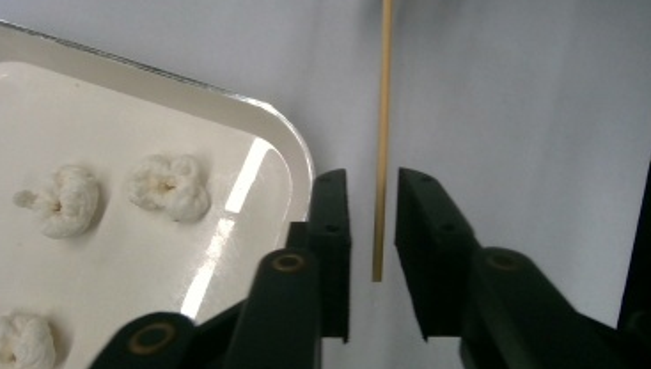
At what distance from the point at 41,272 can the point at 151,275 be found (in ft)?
0.129

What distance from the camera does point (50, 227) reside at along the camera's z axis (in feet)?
0.433

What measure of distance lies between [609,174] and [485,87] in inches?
2.33

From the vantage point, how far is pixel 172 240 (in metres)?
0.141

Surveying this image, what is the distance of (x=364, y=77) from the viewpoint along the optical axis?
152 millimetres

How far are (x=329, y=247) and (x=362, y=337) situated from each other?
8.0cm

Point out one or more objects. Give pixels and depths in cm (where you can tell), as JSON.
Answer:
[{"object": "thin wooden skewer", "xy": [385, 100]}, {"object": "tray", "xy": [284, 135], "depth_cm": 13.5}]

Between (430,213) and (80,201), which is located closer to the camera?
(430,213)

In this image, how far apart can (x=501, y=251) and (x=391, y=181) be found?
3.08 inches

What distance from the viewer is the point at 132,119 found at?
5.73 inches

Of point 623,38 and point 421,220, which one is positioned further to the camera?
point 623,38

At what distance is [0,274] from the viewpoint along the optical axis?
0.139 m

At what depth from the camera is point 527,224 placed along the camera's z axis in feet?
0.479

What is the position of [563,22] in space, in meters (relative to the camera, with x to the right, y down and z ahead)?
(0.098, -0.067, 0.155)

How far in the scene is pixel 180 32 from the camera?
0.153m

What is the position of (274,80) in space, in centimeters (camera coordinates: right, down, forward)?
(-2.0, -4.1, 15.1)

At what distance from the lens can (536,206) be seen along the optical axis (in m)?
0.147
